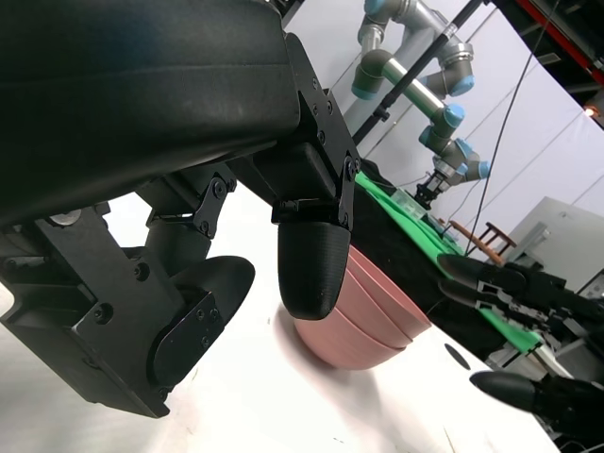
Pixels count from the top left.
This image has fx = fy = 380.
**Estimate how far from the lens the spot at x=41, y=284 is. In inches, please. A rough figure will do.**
3in.

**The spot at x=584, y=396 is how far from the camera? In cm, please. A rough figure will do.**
23cm.

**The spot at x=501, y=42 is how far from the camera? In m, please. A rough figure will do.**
2.09m.

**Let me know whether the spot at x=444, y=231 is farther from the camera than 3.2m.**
Nope.

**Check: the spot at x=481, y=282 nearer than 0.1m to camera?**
Nope.

